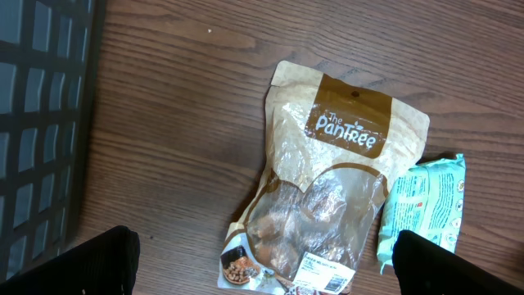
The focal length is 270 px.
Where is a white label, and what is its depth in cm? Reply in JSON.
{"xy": [322, 275], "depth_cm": 24.8}
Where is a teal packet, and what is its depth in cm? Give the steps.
Position in the image: (424, 201)
Edges: (384, 209), (460, 218)
Size in the image = sqrt((460 - 384)^2 + (218 - 209)^2) = 77 px
Physical size: about 7.6 cm
Distance = focal length * physical size / size in the image = 270 * 7.6 / 77 = 26.6 cm
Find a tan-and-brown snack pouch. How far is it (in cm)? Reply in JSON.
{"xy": [346, 134], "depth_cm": 23.2}
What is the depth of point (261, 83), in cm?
25.6
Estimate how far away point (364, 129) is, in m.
0.231
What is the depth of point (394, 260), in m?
0.096
